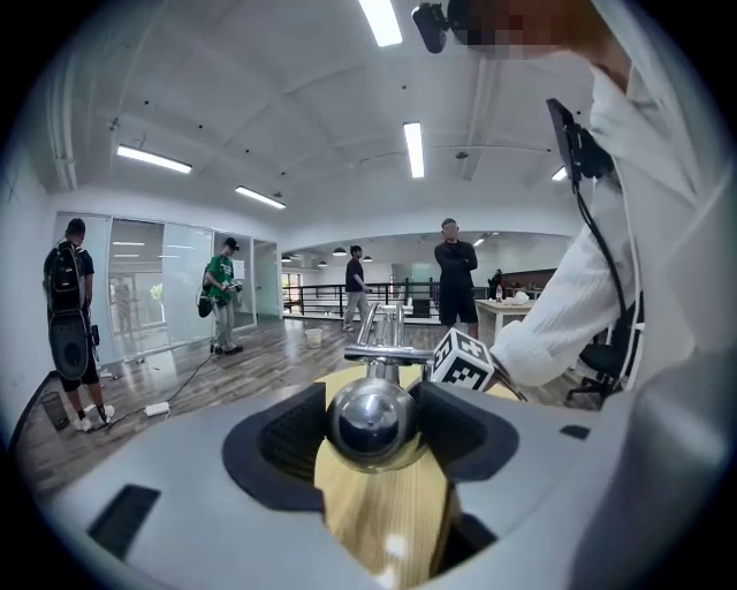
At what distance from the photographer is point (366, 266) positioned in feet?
21.973

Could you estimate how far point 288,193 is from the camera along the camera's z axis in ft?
13.955

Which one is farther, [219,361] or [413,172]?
[413,172]

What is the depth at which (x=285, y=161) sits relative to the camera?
3.107 m

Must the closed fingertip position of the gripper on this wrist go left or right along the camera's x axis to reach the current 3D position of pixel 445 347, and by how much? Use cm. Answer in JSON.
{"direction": "right", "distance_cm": 10.0}

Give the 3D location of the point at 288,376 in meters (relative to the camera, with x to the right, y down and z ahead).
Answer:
(-0.957, 0.942, 1.814)

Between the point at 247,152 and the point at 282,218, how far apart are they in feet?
7.785

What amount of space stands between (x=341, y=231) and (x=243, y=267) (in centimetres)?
272.7

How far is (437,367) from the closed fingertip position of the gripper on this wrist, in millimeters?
147

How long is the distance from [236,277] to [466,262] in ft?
15.735

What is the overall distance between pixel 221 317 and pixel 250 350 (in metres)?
0.721

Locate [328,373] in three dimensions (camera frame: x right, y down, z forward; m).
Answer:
(-0.486, 0.914, 1.897)

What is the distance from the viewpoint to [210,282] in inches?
83.20

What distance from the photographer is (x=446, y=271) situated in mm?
1929

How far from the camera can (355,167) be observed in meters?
3.548

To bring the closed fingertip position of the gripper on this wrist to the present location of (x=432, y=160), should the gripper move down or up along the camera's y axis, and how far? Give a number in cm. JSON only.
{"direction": "up", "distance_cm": 300.2}

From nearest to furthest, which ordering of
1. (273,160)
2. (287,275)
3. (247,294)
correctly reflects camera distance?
(273,160)
(247,294)
(287,275)

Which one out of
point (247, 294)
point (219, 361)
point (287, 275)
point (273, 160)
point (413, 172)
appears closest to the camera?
point (219, 361)

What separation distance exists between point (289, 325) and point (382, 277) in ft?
12.290

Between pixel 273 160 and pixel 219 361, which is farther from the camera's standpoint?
pixel 273 160

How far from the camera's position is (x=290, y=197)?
14.803 ft

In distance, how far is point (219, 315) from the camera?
7.284ft

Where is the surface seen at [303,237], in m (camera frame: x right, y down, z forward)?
(-1.950, -1.684, 4.734)

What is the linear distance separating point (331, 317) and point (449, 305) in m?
3.704

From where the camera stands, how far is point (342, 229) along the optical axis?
4.366m

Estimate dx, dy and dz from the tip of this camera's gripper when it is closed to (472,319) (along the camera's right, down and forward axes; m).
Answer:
(1.245, 0.242, 1.834)

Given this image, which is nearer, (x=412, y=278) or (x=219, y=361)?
(x=219, y=361)
